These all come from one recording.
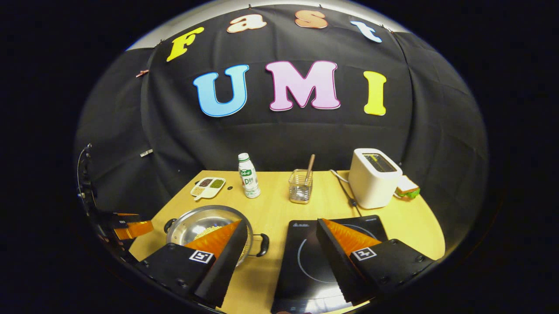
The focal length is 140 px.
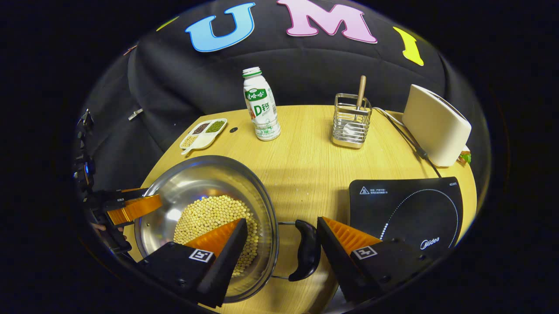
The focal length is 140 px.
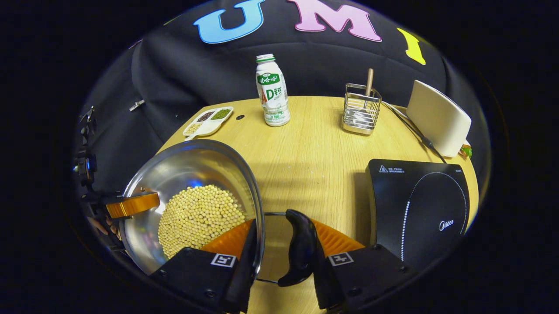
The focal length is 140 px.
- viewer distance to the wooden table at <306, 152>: 10.6 inches
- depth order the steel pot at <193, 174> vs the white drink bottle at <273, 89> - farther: the white drink bottle
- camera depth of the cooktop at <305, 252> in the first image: 10.3 inches
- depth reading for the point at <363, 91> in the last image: 19.0 inches
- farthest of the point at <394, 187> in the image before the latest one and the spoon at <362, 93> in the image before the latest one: the spoon at <362, 93> in the image before the latest one
